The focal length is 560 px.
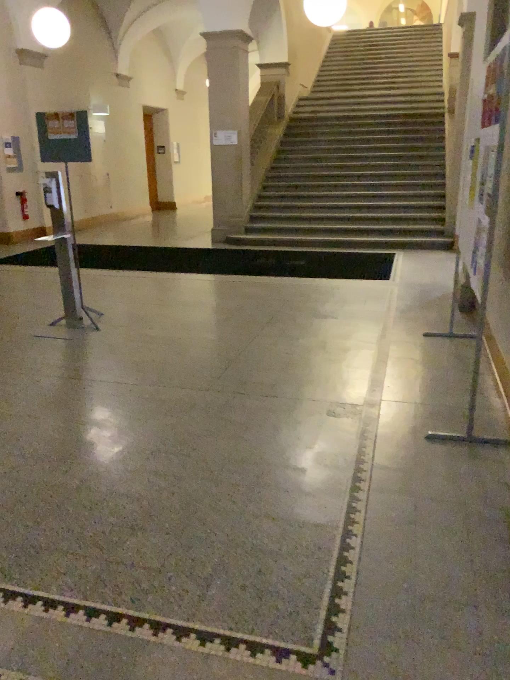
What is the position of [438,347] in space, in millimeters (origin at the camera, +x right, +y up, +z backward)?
(1408, -118, -4289)

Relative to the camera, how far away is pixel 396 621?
1.81 meters

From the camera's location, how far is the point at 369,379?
3.72 meters

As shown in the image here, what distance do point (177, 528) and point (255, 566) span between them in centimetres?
39

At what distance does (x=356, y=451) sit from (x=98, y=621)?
4.87 feet

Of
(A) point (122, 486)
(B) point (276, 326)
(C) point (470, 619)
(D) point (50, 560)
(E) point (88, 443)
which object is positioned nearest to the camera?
(C) point (470, 619)

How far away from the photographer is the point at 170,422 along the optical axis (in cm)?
321

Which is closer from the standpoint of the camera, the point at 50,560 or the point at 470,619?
the point at 470,619

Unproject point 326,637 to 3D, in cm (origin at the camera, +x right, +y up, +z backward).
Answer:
(23, -95, -175)

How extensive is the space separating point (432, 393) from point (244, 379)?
3.98 ft

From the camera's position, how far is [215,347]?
14.4ft

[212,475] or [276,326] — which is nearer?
[212,475]

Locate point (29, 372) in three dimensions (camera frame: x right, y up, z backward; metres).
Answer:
(-1.59, -0.28, -3.98)

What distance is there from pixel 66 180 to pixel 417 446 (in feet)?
12.0

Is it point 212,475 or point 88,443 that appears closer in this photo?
point 212,475

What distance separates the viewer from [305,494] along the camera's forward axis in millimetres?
2504

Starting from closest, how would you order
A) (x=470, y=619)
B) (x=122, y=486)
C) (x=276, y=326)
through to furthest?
(x=470, y=619)
(x=122, y=486)
(x=276, y=326)

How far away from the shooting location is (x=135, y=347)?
4430 mm

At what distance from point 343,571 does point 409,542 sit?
319 mm

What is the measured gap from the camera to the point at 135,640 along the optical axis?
1752mm

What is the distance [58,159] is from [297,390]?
9.59 feet

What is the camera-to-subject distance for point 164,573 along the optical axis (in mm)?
2037

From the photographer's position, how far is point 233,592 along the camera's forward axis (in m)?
1.94
